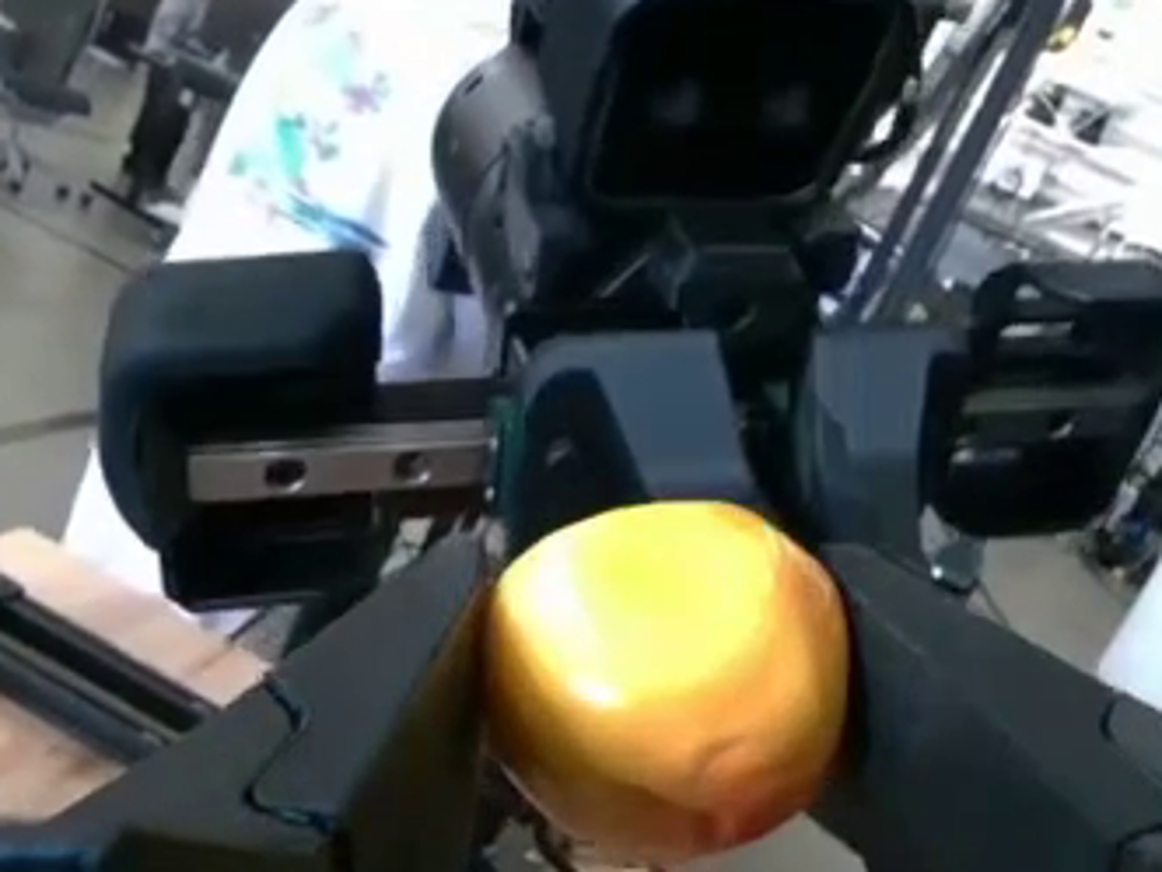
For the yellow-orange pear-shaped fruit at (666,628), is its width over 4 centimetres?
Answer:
nope
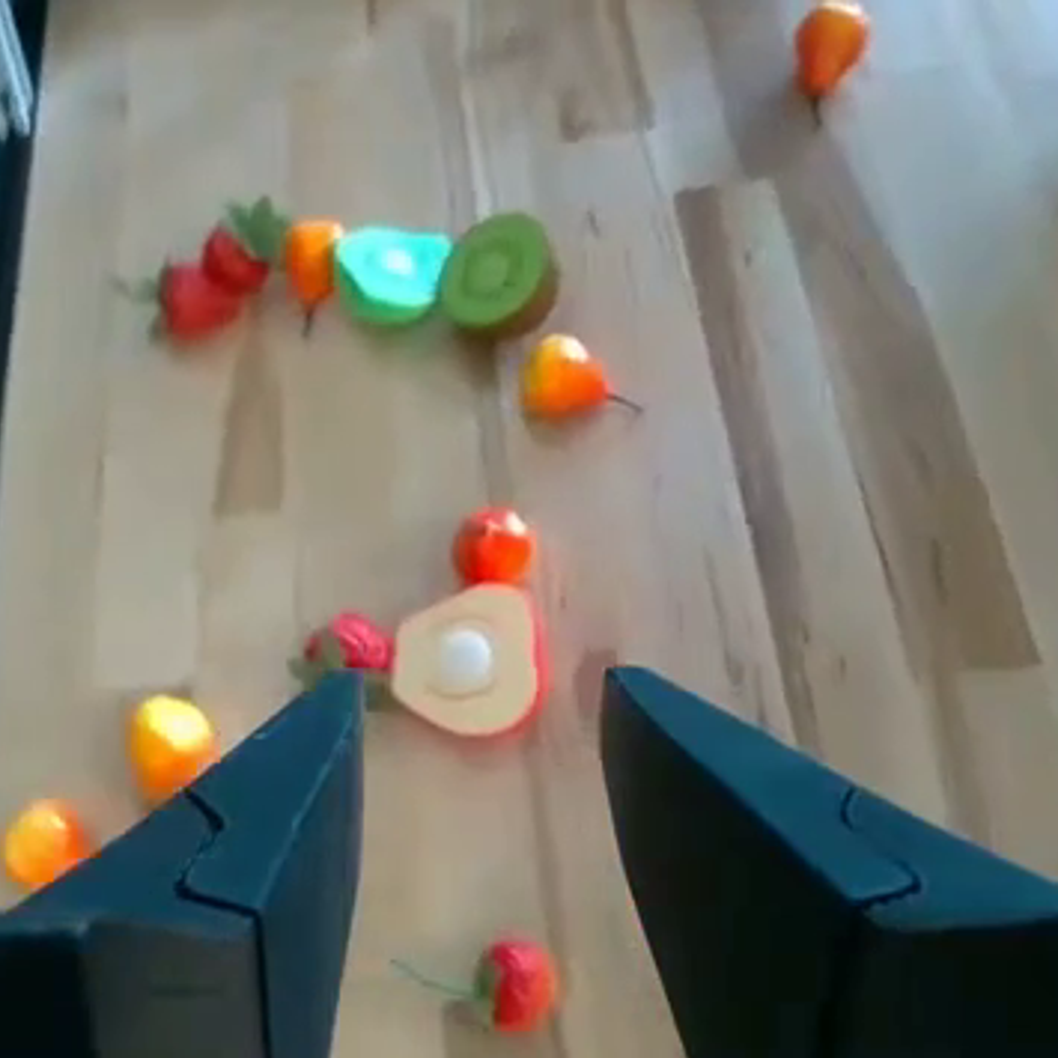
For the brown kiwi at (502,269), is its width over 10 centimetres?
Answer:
nope
